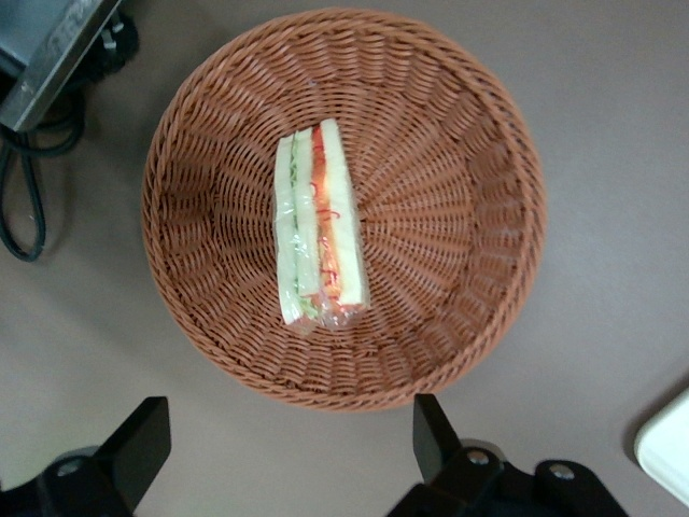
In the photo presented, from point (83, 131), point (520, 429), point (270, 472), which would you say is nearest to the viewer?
point (83, 131)

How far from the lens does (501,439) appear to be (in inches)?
15.52

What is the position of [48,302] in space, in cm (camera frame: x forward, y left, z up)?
(39.6, 28.5, -3.6)

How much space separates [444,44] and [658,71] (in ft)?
0.574

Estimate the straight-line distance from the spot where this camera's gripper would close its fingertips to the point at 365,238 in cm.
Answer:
19.6

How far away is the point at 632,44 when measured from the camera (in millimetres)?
309

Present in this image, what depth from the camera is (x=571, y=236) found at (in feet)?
1.131

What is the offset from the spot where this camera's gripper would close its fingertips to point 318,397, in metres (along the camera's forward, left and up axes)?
(0.171, 0.011, -0.055)

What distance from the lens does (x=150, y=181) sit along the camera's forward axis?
305mm

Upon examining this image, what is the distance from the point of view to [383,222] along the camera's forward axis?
1.111 feet

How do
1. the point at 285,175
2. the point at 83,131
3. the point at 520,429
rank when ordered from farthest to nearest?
the point at 520,429 → the point at 83,131 → the point at 285,175

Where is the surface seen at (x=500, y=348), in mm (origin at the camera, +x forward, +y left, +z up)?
(373, -137, -76)

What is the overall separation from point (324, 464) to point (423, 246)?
243mm

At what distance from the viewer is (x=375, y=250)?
1.140 ft

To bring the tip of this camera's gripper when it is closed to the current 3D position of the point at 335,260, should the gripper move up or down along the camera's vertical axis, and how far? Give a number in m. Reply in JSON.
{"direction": "up", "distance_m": 0.055}

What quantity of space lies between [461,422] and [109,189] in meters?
0.385

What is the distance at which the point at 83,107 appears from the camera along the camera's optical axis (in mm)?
348

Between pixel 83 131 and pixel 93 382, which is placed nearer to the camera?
pixel 83 131

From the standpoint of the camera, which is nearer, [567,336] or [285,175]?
[285,175]

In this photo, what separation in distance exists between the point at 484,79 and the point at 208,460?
0.425m

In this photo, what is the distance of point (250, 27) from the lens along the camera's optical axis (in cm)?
32.6

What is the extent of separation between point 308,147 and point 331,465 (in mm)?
308

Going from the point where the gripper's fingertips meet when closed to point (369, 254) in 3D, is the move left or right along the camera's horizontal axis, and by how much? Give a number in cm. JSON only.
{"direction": "right", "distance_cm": 3.1}

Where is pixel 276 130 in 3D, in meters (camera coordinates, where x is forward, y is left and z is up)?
(0.332, 0.057, 0.106)

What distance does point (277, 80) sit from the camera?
0.314 metres

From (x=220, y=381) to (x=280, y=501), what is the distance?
145mm
